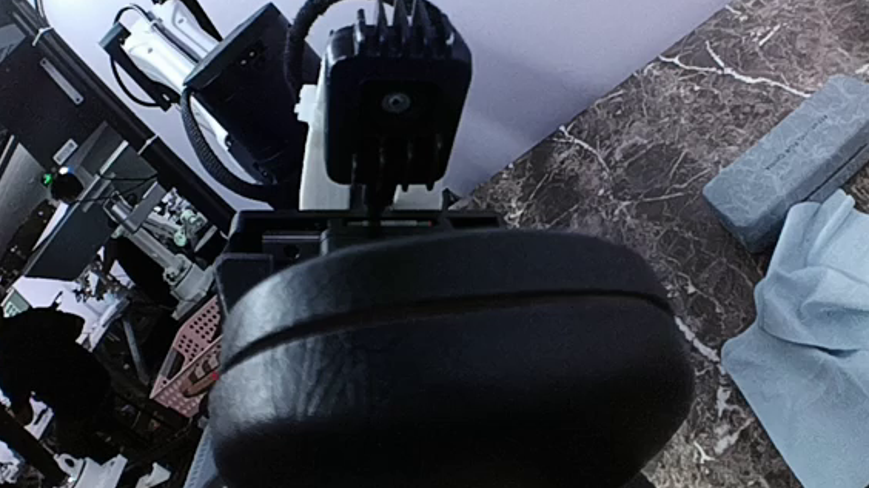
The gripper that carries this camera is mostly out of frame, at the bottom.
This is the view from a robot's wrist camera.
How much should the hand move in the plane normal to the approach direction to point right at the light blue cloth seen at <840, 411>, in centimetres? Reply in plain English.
In gripper coordinates, pointing the fingers straight at the light blue cloth seen at <840, 411> calls for a shift of 21.9 centimetres to the right and 9.7 centimetres down.
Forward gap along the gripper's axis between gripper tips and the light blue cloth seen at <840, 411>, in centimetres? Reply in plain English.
In the gripper's forward direction, the gap from the tips to the light blue cloth seen at <840, 411> measures 7.7 centimetres.
